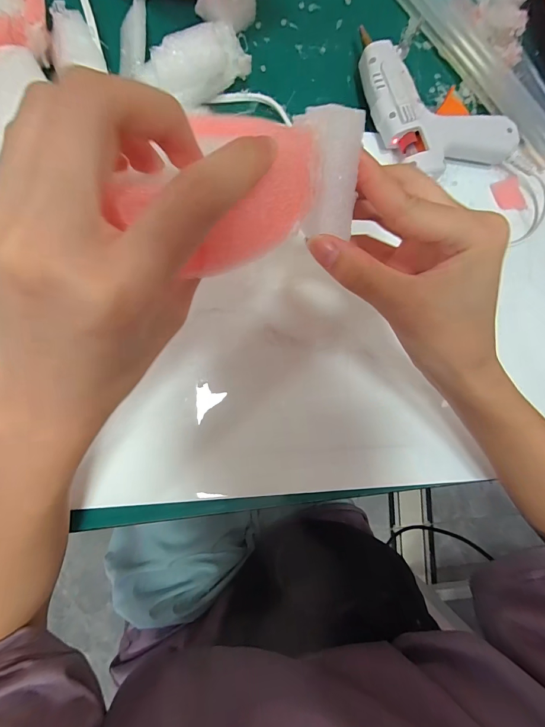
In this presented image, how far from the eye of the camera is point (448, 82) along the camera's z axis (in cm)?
30.1

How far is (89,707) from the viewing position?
20.4 cm

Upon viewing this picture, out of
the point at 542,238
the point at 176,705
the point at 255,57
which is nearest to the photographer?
the point at 176,705

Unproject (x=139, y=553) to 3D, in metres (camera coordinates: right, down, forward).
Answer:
(-0.152, 0.217, 0.381)

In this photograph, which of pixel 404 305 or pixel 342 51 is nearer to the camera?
pixel 404 305

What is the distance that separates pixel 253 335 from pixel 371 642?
0.270 m

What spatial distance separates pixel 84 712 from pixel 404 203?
32.8 centimetres

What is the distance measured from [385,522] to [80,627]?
3.044 ft

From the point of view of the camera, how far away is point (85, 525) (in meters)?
0.251

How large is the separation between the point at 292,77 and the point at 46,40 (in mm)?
182

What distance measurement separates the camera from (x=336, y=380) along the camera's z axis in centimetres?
27.4

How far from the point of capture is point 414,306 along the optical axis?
5.66 inches

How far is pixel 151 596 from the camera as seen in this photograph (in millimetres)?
349

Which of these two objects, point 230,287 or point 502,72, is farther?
point 502,72

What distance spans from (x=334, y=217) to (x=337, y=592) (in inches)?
13.17

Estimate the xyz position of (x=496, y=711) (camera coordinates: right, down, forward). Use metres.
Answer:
(0.134, 0.208, 0.198)

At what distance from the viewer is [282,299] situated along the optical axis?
259 millimetres

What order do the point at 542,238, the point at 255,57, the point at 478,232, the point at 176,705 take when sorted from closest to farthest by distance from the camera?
1. the point at 478,232
2. the point at 176,705
3. the point at 255,57
4. the point at 542,238

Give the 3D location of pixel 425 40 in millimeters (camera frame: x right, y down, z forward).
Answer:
(138, -292, 300)

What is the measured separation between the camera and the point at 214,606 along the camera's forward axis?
358mm

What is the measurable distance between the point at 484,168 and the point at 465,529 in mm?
1101

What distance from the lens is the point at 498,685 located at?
20.9cm
